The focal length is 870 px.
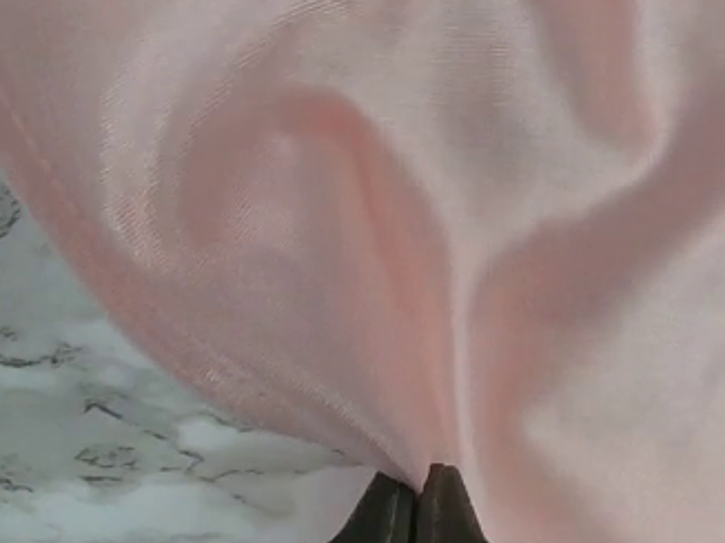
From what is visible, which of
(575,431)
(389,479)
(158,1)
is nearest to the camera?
(389,479)

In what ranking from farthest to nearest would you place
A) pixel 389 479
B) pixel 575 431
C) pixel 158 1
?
1. pixel 575 431
2. pixel 158 1
3. pixel 389 479

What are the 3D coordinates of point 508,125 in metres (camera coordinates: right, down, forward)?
(0.027, -0.027, 0.164)

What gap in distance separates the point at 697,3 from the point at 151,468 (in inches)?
5.95

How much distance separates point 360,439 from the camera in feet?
0.614

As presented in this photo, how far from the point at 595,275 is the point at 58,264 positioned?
0.109m

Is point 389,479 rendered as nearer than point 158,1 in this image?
Yes

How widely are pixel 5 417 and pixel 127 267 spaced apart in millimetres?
53

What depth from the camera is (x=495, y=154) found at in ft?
0.544

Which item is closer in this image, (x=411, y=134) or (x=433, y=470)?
(x=433, y=470)

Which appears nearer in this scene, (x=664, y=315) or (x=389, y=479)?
(x=389, y=479)

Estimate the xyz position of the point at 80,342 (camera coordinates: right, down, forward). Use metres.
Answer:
(-0.060, 0.016, 0.193)

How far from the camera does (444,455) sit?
188 mm

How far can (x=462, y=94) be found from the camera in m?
0.163

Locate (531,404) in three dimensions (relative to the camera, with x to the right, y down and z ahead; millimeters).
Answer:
(36, 28, 182)

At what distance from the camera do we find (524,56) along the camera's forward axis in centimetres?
15.9

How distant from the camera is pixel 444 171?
167 millimetres

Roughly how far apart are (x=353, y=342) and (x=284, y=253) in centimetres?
2.2

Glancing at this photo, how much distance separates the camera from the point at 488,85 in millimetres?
162

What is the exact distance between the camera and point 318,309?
0.176 m

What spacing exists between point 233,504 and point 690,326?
0.112 meters

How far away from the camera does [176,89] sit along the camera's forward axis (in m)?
0.166

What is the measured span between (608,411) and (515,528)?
0.037m
